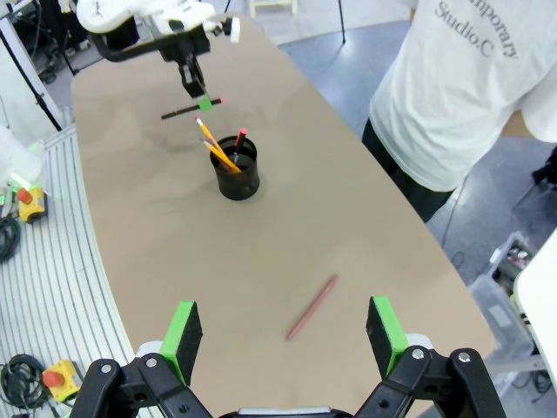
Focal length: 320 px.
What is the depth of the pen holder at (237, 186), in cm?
61.0
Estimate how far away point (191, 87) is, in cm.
50.9
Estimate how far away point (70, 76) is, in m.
2.127
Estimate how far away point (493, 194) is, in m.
1.720
